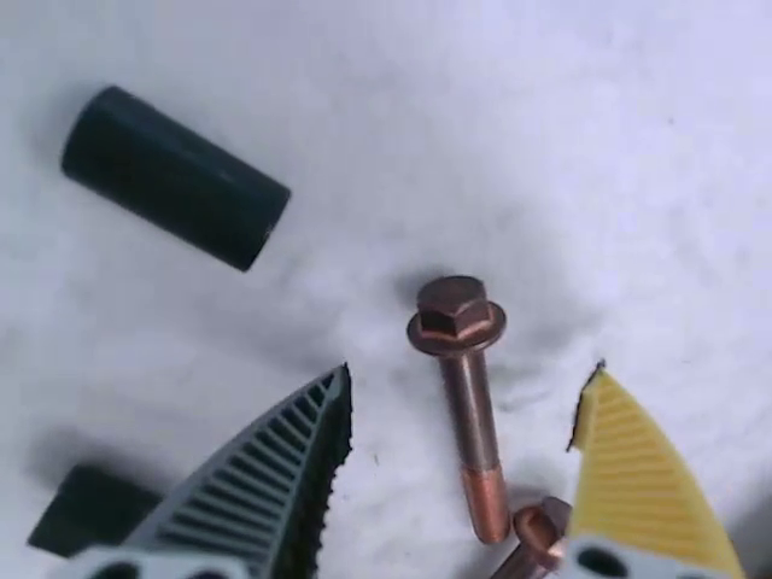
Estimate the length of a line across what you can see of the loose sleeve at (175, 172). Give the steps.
Real size ≈ 2.0 cm
Opposite edges: (149, 220), (197, 134)
Size in the image = √((197 - 149)² + (220 - 134)²) = 98 px
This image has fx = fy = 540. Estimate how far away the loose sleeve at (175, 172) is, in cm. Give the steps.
Depth = focal length × real size / size in the image = 540 × 2.0 / 98 = 11.0 cm
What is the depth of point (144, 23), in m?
0.106
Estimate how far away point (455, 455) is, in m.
0.148
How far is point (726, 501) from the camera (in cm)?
15.8
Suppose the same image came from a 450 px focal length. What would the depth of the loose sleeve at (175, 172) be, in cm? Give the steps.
Depth = focal length × real size / size in the image = 450 × 2.0 / 98 = 9.2 cm
